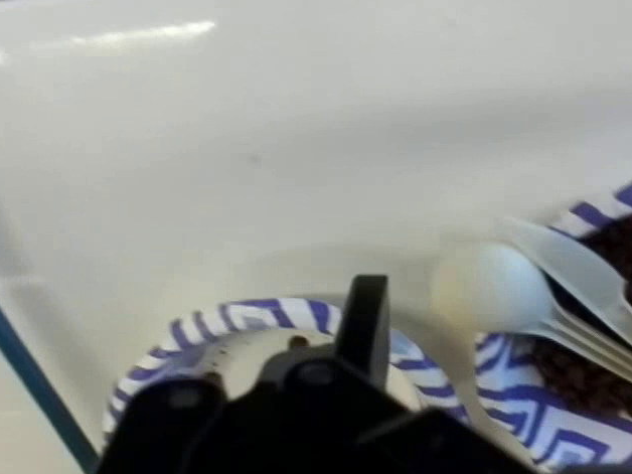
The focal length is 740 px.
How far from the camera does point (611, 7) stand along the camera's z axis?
23.9 centimetres

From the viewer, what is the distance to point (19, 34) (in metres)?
0.279

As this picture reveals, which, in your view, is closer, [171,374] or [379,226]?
[379,226]

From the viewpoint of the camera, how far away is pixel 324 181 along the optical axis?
287 mm

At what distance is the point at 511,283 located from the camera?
24.7 centimetres

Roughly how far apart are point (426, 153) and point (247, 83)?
7.0cm

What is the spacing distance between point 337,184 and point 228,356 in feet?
0.314

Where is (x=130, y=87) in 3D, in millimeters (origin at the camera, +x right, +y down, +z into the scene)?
(-65, -54, 281)

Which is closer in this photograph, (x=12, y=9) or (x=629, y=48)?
(x=629, y=48)

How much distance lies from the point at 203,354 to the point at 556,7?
0.649 feet

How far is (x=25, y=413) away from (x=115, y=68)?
0.570 ft

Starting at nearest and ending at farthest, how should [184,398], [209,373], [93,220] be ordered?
[184,398] → [93,220] → [209,373]

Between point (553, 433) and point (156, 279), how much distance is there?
0.559ft

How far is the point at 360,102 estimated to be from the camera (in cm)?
27.0

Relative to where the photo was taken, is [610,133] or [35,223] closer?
[610,133]

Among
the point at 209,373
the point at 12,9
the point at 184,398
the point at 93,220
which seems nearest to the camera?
the point at 184,398

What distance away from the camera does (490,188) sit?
0.277m

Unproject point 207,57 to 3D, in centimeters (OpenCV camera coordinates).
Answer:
(-3.7, -6.4, 27.2)

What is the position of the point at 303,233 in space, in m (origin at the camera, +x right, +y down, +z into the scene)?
(-0.004, -0.001, 0.299)

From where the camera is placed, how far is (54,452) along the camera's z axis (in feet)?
1.226

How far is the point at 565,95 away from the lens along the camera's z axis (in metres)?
0.255

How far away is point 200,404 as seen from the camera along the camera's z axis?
0.111 metres

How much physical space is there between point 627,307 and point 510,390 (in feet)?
0.175
